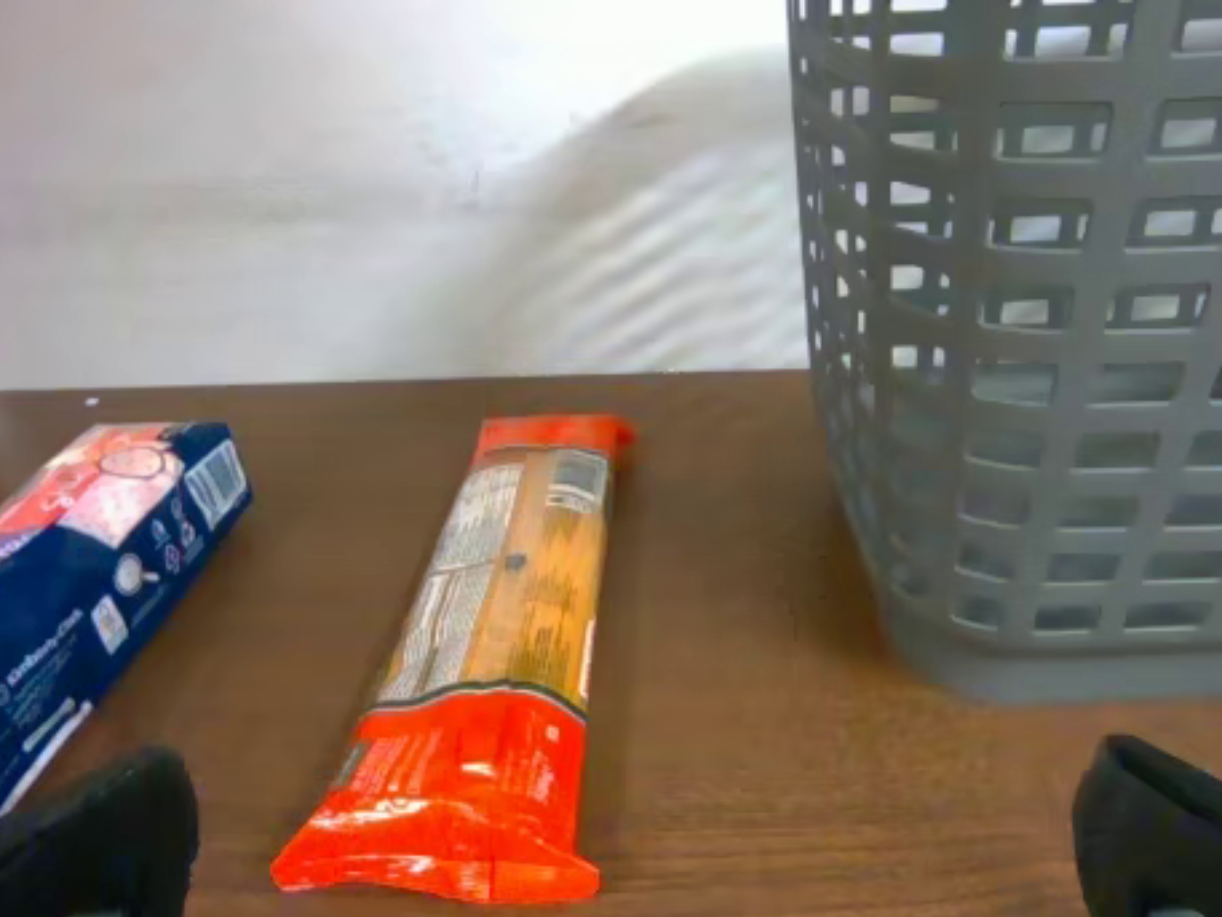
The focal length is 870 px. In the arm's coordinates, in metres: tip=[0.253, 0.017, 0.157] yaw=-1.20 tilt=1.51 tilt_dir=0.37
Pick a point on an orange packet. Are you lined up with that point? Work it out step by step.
Orange packet: at (445, 819)
Spot straight below the gripper: below the picture
Gap right in the picture ≈ -0.070 m
Gap up in the picture ≈ 0.111 m
Picture right, in the arm's axes = (cos(yaw), sin(yaw)) = (cos(-1.20), sin(-1.20)) = (0.362, -0.932)
Picture up, in the arm's axes = (-sin(yaw), cos(yaw)) = (0.932, 0.362)
Move = gap right × picture right + gap up × picture up = -0.070 × (0.362, -0.932) + 0.111 × (0.932, 0.362) = (0.078, 0.105) m
Goal = tip + move = (0.253, 0.017) + (0.078, 0.105) = (0.331, 0.122) m
Distance to move = √(0.078² + 0.105²) = 0.131 m
Lined up (within 0.02 m)? 0.131 ≥ 0.02, so no
